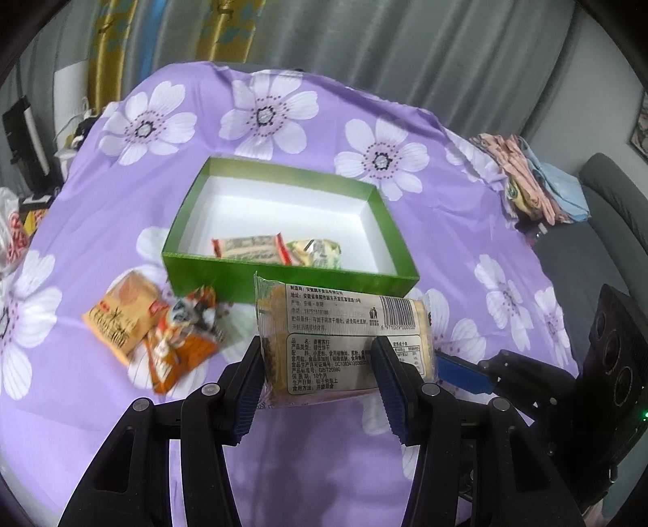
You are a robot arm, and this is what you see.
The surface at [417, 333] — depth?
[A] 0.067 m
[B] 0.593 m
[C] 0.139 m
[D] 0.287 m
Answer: [C] 0.139 m
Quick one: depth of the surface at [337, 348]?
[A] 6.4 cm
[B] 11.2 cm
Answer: [B] 11.2 cm
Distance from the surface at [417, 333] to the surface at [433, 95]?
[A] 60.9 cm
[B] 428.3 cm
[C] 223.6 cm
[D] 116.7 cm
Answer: [D] 116.7 cm
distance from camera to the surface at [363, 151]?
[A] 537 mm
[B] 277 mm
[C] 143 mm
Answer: [A] 537 mm
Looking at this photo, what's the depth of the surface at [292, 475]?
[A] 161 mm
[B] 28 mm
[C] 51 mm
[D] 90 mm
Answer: [A] 161 mm
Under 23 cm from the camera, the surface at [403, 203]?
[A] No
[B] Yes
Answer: [A] No
